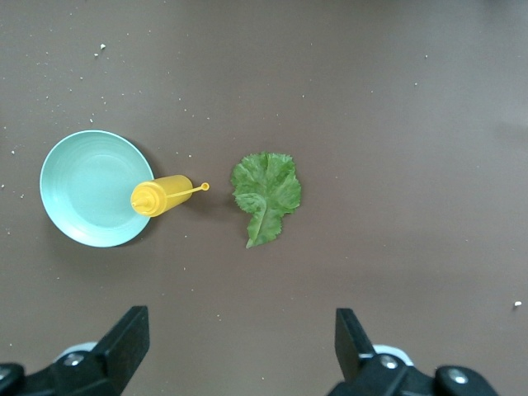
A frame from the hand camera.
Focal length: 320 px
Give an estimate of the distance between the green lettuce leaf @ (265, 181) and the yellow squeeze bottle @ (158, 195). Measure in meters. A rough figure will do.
The distance is about 0.19 m.
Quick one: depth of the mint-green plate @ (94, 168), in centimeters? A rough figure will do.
The depth is 55 cm.
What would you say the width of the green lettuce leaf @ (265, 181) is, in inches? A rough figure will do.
Approximately 4 in.
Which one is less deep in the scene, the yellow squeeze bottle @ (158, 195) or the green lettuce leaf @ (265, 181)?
The yellow squeeze bottle is nearer.
